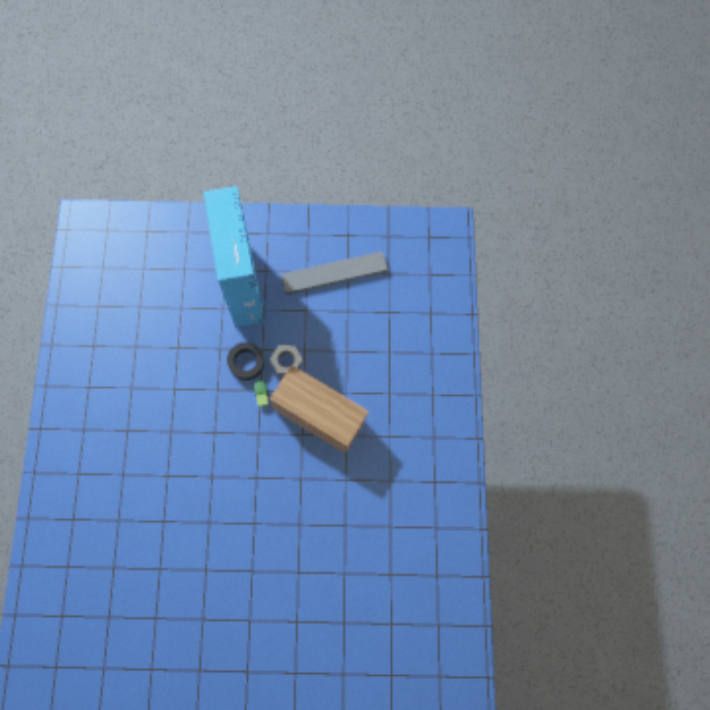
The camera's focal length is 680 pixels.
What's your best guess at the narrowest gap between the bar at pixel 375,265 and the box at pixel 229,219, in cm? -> 3.6 centimetres
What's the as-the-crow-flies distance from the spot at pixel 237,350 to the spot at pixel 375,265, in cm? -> 23.4 centimetres
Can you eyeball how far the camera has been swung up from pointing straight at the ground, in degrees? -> 16 deg
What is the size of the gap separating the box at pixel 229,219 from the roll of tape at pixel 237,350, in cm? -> 3.0 centimetres
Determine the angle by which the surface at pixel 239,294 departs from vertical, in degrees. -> 0 deg
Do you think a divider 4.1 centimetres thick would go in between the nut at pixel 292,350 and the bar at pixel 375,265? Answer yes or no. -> Yes
